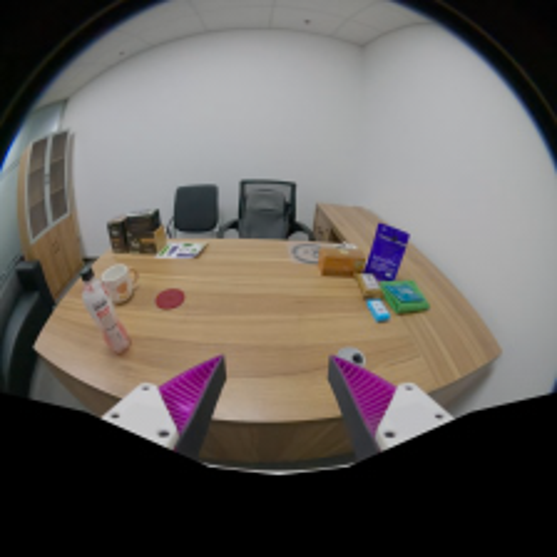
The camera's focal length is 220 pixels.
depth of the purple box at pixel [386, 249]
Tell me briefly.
Approximately 68.2cm.
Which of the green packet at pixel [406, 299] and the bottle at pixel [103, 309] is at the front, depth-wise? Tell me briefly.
Closer: the bottle
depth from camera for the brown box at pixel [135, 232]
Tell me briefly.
Looks like 70.6cm.
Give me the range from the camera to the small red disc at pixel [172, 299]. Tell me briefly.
Its depth is about 55.7cm.
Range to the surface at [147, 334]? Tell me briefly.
It's about 44.3cm away.
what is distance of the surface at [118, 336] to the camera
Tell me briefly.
That's 36.1cm.
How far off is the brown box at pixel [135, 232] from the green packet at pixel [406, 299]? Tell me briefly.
Straight line: 99.4cm.
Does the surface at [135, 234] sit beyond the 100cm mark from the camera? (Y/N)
N
